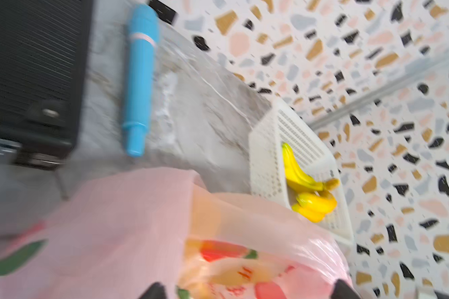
how far left right up down to get on the black case seen at 12,4
No need to be exact.
Answer: 20 cm to the left, 12 cm up
Along the approach vector, what's the offset from the TCP to the black case seen at 12,4? No need to be exact.
Answer: 16 cm
how far ahead of the gripper tips is the yellow banana seen at 321,202 along its axis
No need to be exact.
Answer: 35 cm
To center the gripper on the yellow banana seen at 321,202, go left or right?
Answer: Right
